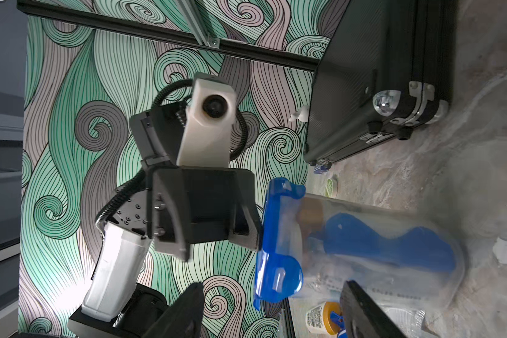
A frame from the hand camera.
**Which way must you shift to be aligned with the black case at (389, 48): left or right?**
right

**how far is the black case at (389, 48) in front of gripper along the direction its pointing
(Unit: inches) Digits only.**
6.1

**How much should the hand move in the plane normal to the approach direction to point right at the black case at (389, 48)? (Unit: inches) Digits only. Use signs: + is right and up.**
(4.3, 4.0)

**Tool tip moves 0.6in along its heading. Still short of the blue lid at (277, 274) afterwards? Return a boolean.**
true

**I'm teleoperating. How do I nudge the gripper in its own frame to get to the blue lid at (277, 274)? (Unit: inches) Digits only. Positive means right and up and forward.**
(0.2, -0.8, 1.0)

